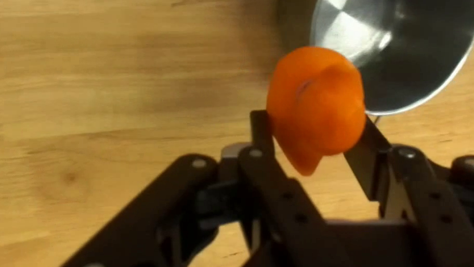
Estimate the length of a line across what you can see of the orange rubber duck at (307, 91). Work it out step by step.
Actual size: about 4.5 cm
Edge pixels: (284, 57), (346, 150)
Apparent size = sqrt((346 - 284)^2 + (150 - 57)^2) = 112 px
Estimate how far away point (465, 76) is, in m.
0.292
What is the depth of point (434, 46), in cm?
21.8
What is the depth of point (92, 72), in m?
0.238
